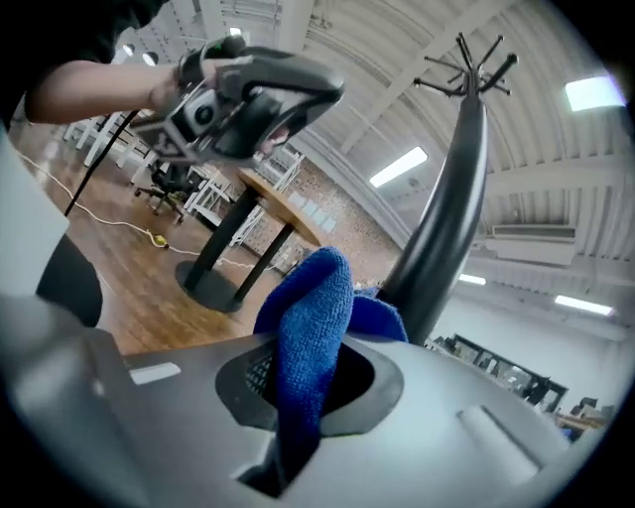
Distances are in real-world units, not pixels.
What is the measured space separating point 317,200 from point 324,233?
76.2cm

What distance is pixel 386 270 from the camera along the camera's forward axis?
390.8cm

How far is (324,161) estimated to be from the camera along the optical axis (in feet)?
10.358

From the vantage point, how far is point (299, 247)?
323.2cm

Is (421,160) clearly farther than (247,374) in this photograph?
Yes

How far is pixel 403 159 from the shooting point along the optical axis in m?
1.686

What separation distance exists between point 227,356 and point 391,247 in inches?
172.36

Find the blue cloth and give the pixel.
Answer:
[313,326]

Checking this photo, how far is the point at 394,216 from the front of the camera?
328.0cm

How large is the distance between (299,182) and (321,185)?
52.3cm

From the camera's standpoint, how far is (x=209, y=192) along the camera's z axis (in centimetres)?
233.3

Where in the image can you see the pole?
[451, 198]

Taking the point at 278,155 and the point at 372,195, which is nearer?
the point at 278,155

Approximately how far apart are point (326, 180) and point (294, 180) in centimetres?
75.4

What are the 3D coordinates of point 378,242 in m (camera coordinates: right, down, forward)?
(1.656, -0.209, 3.766)

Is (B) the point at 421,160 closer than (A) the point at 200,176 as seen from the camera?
Yes

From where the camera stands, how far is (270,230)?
3050 millimetres

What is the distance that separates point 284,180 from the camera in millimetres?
2479

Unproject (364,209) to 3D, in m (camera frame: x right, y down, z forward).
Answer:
(1.224, -1.016, 3.571)
